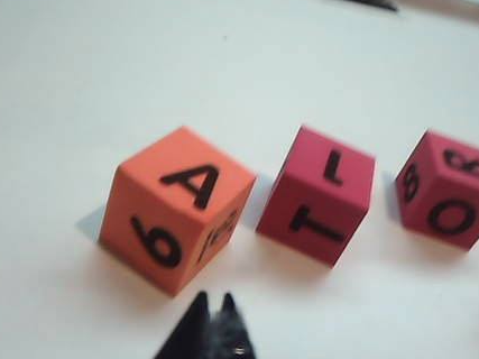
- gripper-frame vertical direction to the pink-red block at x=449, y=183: down
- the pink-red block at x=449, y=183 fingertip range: 260 mm
